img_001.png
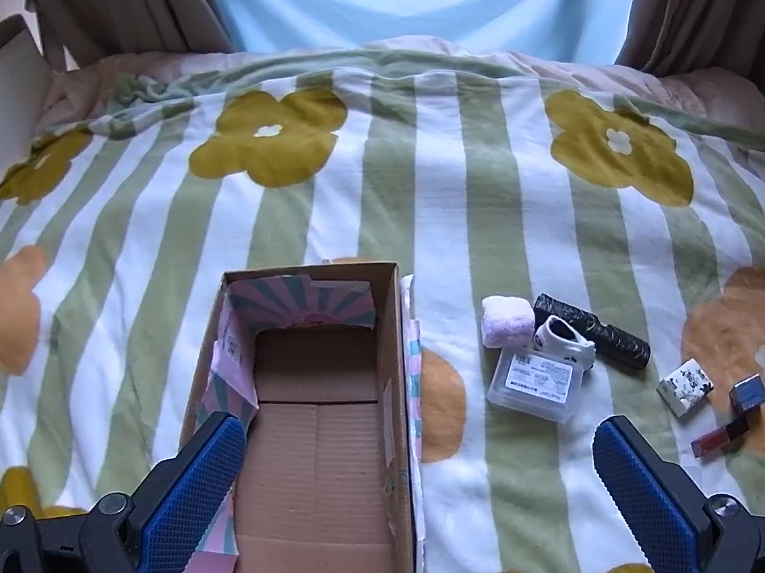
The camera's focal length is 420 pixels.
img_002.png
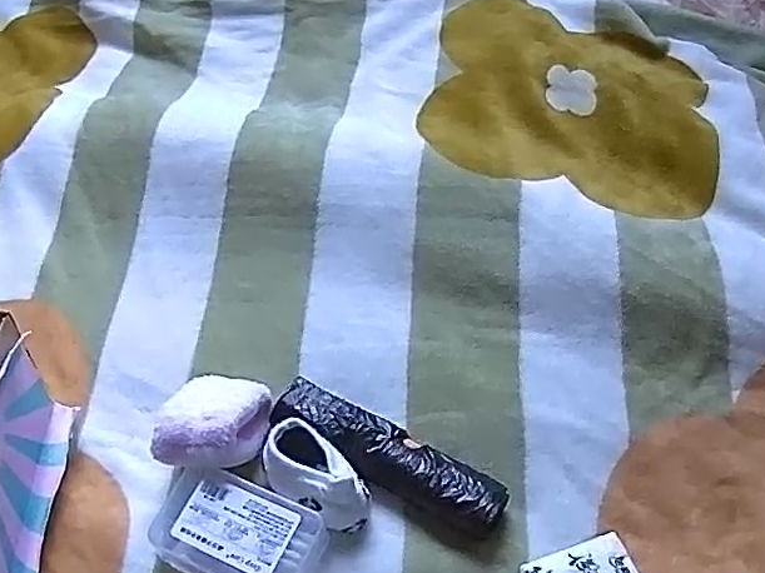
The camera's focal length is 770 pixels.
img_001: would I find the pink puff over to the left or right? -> right
